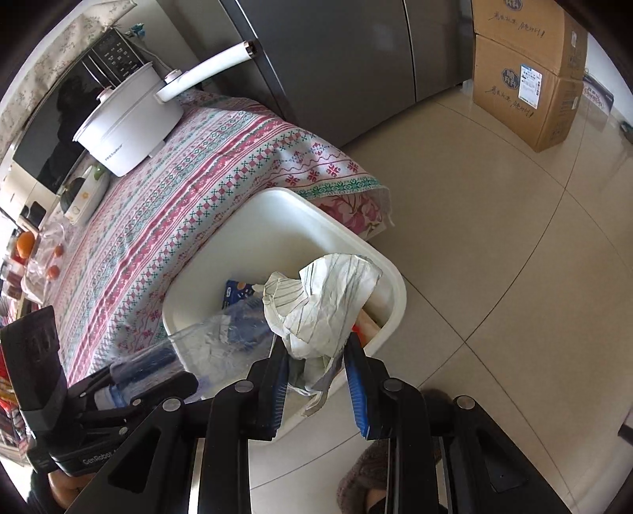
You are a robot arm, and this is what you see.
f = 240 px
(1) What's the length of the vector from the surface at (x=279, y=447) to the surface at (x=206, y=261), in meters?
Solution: Best guess: 0.392 meters.
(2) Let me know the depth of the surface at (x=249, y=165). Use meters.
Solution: Maybe 0.237 meters.
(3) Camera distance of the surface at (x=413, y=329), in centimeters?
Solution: That's 42.2 centimeters.
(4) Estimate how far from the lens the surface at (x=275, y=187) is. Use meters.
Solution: It's 0.290 meters away.
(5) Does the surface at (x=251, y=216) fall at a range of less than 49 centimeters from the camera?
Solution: Yes
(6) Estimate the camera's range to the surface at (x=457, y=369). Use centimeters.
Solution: Approximately 37.3 centimeters.
